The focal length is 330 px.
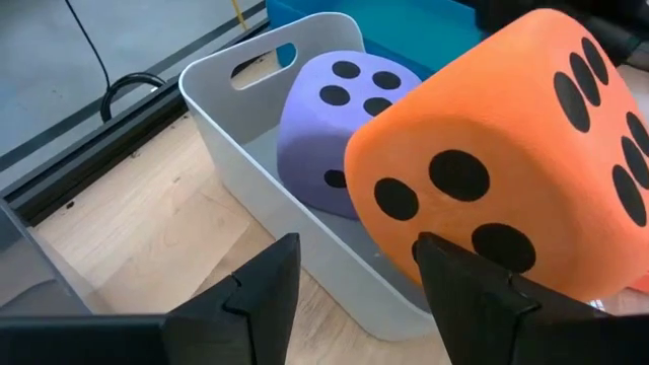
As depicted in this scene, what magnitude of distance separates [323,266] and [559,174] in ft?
0.39

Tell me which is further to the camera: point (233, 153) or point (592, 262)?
point (233, 153)

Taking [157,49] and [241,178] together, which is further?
[157,49]

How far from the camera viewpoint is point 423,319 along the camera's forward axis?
12.8 centimetres

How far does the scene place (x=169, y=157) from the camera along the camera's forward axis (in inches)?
9.85

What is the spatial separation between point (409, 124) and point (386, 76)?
11.3 cm

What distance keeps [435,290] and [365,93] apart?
11.6 cm

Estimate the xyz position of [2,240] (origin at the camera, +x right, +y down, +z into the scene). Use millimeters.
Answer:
(-194, 33, 195)

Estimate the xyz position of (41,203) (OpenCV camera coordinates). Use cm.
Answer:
(-18.2, 1.1, 20.6)

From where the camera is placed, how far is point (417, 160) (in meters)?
0.09

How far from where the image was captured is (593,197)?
0.07 meters

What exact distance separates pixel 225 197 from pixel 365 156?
155mm

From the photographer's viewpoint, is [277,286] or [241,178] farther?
[241,178]

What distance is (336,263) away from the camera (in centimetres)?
15.4

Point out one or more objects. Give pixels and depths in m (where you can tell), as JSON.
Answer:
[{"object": "grey bin", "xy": [243, 152]}, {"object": "purple die", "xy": [340, 116], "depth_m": 0.163}]

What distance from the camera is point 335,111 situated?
0.540 ft

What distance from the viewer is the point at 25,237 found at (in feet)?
0.62

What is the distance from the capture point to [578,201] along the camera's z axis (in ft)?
0.23
